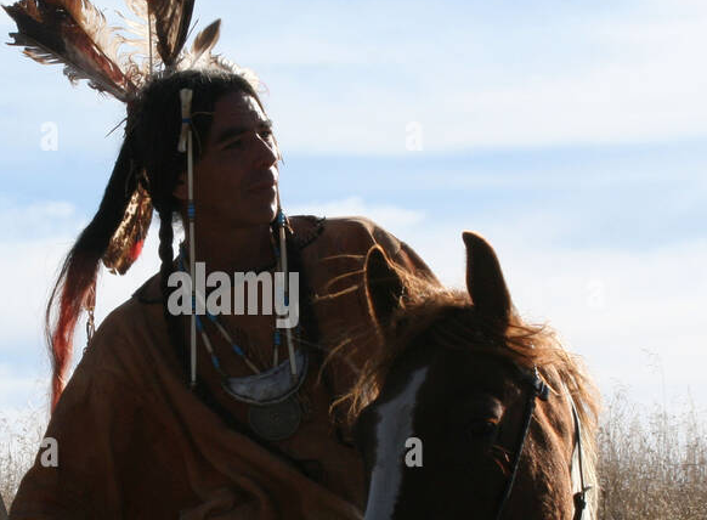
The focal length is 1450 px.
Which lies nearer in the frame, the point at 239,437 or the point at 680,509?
the point at 239,437

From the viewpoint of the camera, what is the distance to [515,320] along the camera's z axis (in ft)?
9.44

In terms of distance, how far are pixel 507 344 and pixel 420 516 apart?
16.2 inches

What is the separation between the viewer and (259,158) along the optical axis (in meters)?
3.92

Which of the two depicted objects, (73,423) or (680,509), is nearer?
(73,423)

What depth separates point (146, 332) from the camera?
3.84 meters

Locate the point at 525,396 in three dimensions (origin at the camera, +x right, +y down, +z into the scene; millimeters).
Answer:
(327, 262, 2799)

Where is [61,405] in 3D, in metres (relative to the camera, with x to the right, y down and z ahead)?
(-0.78, 0.39, 3.83)

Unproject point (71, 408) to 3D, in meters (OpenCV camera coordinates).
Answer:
(-0.75, 0.39, 3.81)

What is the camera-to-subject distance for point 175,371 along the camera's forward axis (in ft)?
12.4

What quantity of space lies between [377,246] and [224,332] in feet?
2.78

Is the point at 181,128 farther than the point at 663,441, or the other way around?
the point at 663,441

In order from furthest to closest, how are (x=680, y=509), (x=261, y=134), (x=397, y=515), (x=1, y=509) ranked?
(x=680, y=509) → (x=261, y=134) → (x=1, y=509) → (x=397, y=515)

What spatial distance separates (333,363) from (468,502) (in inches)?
40.2

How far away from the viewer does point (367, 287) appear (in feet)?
10.3

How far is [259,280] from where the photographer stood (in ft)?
12.7

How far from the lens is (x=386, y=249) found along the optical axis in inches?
151

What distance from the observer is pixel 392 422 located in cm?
272

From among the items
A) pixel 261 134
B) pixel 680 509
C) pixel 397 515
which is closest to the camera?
pixel 397 515

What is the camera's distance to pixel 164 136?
13.4 feet

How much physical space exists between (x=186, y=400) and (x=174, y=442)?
5.7 inches

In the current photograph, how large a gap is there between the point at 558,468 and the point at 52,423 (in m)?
1.58

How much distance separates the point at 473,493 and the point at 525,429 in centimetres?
18
